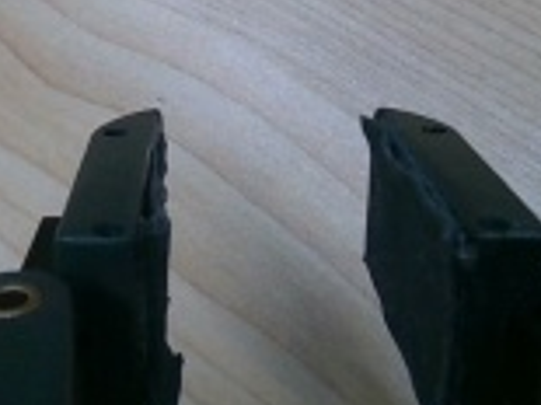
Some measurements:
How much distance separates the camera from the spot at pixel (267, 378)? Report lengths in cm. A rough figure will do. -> 13
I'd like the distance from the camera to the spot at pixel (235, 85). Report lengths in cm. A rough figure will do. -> 15
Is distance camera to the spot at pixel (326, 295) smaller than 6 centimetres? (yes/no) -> no
